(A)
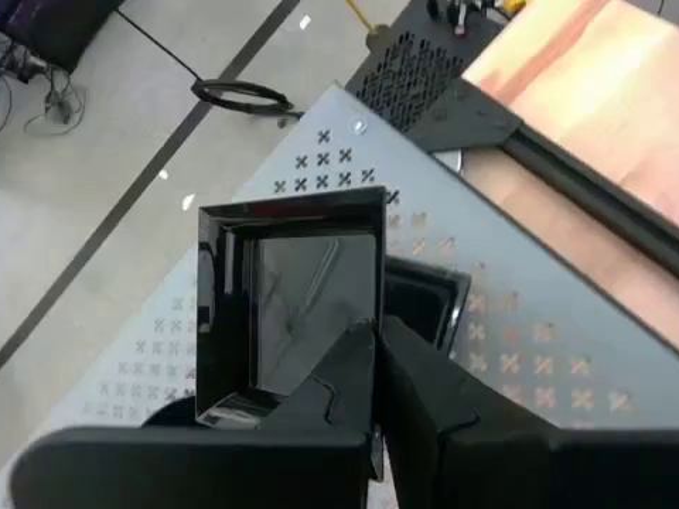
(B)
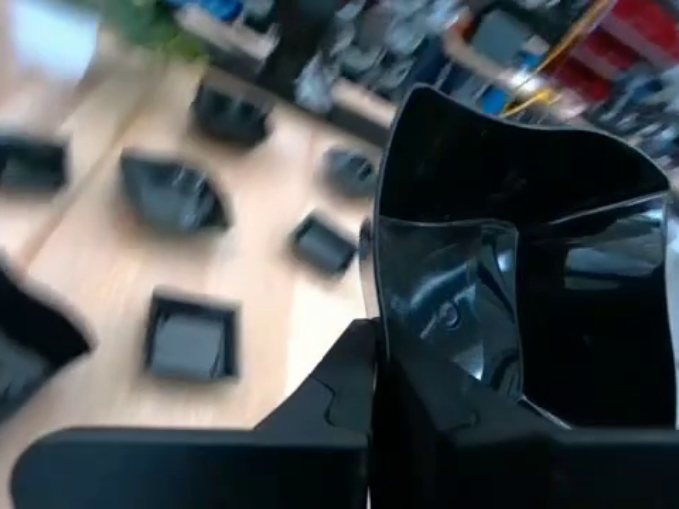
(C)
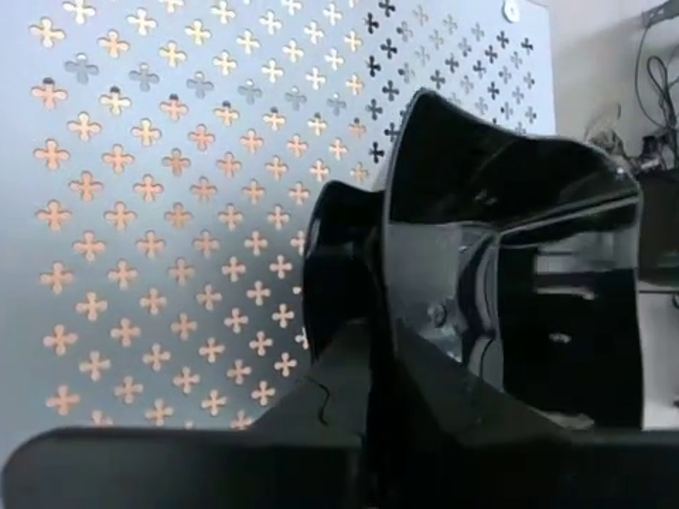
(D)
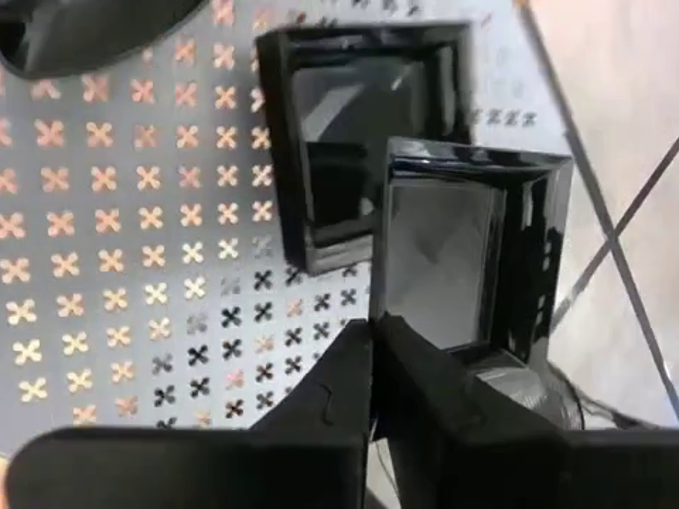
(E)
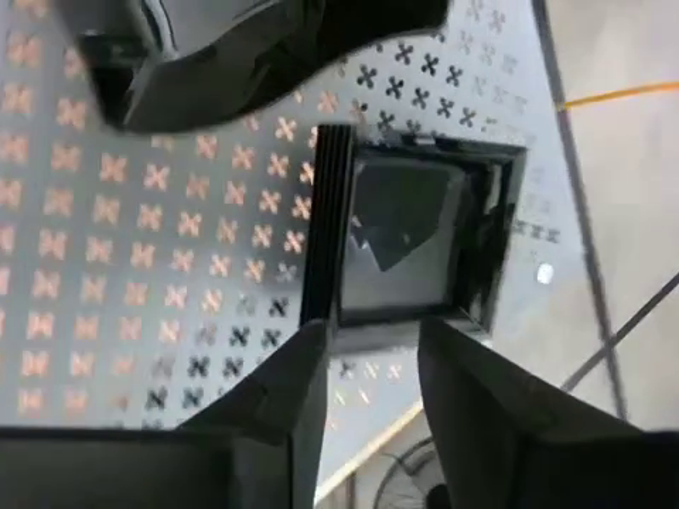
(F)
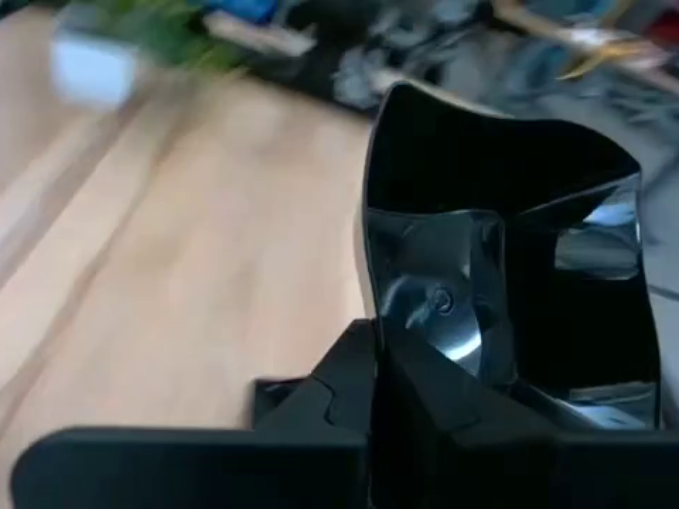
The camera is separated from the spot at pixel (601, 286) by 5.7 in.
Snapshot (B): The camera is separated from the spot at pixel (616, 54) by 181.3 in.
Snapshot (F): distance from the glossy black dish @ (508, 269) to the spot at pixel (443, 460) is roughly 3.7 in
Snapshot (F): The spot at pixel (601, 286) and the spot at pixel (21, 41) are 24.5 in apart.
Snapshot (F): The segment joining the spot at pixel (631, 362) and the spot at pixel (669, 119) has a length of 193.0 in.
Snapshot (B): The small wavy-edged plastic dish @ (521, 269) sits 6.1 in from the camera.
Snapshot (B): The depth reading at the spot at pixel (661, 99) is 187.1 in.
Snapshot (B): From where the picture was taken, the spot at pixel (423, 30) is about 83.5 in away.
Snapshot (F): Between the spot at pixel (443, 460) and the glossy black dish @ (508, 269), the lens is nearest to the spot at pixel (443, 460).
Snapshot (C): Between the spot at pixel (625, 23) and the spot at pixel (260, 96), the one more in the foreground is the spot at pixel (260, 96).
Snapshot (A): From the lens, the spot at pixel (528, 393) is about 6.3 in away.
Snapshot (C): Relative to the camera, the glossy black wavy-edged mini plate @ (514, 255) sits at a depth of 5.2 in.
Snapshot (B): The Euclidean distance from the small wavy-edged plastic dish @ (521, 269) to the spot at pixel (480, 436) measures 4.3 in.
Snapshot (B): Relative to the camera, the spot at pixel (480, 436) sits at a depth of 2.2 in.
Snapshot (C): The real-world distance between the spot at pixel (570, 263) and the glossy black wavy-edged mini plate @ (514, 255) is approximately 0.6 in.
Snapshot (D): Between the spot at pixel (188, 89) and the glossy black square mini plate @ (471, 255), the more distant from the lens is the glossy black square mini plate @ (471, 255).
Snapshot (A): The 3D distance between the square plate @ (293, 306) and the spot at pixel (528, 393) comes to 3.6 in.
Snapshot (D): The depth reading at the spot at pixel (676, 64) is 80.7 in.
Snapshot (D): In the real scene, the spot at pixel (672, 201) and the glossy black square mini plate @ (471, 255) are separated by 107.0 in, point to point.
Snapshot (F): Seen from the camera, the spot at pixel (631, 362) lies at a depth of 5.5 in.
